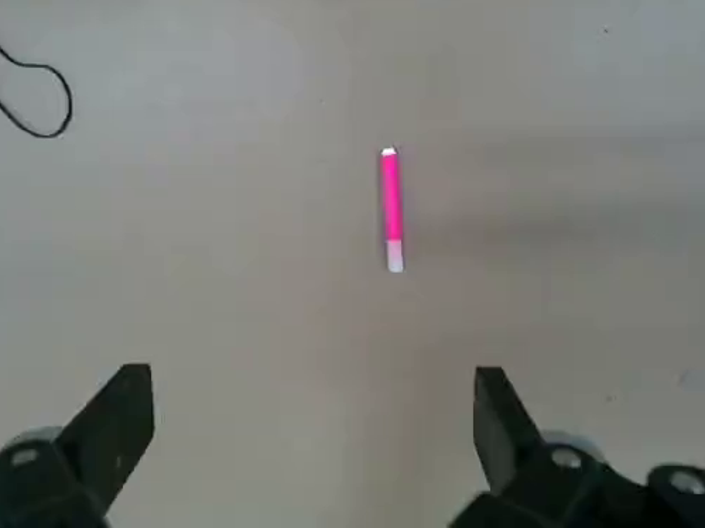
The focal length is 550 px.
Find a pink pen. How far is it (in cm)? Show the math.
Pixel: (390, 208)
Edge pixels: (389, 149), (395, 271)
Apparent span = sqrt((395 - 389)**2 + (271 - 149)**2) = 122 px
Real span ~ 13.3 cm
Depth = focal length * real span / apparent span = 550 * 13.3 / 122 = 60.0 cm
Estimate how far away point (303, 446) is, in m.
0.64
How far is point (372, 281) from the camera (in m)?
0.61
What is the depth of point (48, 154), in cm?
59.0
